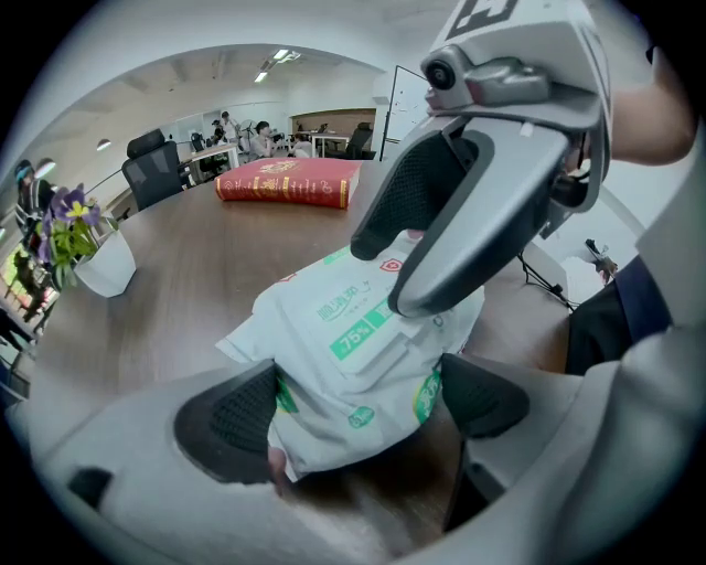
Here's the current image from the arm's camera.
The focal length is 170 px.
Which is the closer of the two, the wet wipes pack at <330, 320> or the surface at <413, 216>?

the wet wipes pack at <330, 320>

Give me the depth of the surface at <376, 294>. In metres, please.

~0.106 m

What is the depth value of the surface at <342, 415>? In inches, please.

~2.6 in

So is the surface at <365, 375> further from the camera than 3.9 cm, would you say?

yep

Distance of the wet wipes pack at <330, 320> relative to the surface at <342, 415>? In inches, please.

~2.0 in

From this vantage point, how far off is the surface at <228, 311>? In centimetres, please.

~12.6 cm

